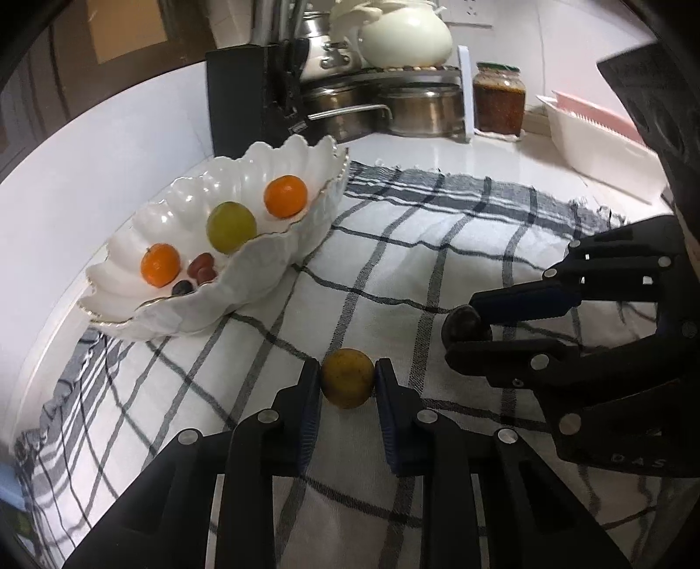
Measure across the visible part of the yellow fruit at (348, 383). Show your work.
Physical size ≈ 2.7 cm
Edge pixels: (348, 348), (348, 409)
Apparent size = 409 - 348 = 61 px
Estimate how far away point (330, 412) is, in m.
0.13
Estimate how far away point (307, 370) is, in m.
0.11
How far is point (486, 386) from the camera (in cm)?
12.1
